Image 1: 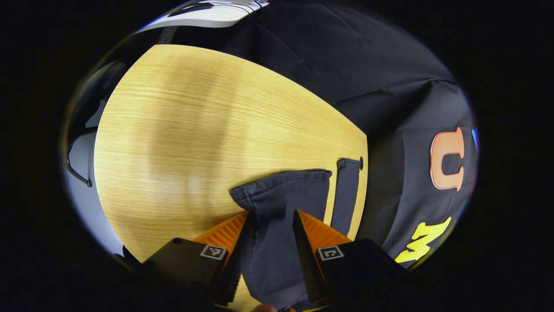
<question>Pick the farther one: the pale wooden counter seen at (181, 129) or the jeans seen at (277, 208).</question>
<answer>the jeans</answer>
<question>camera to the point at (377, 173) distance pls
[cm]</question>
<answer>48.9 cm</answer>
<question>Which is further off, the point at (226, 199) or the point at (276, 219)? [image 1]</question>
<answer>the point at (276, 219)</answer>
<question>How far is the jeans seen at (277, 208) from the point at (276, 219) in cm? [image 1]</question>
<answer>1.6 cm</answer>
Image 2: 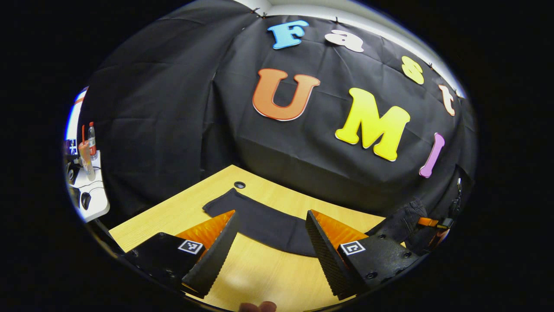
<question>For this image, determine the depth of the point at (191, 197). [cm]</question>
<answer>39.2 cm</answer>
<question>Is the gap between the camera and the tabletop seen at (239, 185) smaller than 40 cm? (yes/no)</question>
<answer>no</answer>
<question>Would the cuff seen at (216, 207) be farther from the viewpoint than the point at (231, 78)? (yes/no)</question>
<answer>no</answer>
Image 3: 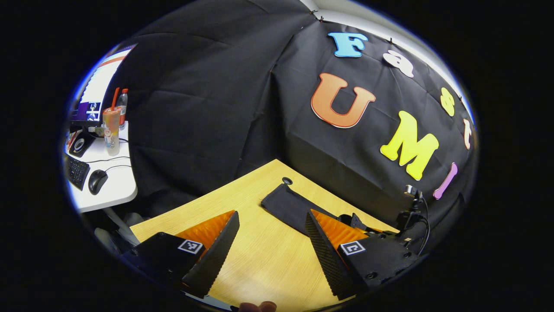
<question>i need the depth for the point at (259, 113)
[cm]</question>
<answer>76.1 cm</answer>
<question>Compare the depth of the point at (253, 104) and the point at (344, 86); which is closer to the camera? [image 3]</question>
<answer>the point at (344, 86)</answer>
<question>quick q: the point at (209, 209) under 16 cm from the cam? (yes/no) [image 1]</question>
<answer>yes</answer>
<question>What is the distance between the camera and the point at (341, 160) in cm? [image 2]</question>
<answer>57.6 cm</answer>
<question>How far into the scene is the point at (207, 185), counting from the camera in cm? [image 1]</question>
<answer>10.6 cm</answer>
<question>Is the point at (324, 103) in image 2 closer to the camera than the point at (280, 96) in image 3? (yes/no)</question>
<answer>yes</answer>
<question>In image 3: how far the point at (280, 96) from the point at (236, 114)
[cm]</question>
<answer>26.6 cm</answer>
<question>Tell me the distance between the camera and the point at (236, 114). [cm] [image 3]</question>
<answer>71.3 cm</answer>
